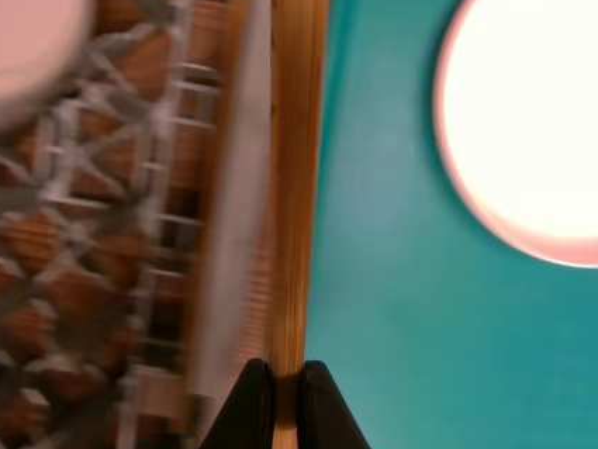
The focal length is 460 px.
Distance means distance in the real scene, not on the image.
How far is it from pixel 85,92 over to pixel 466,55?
about 207 millimetres

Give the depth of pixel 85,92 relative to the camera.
about 241 millimetres

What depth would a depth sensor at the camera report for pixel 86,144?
about 244 millimetres

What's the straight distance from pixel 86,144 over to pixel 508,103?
about 237 millimetres

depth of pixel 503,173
about 266 millimetres

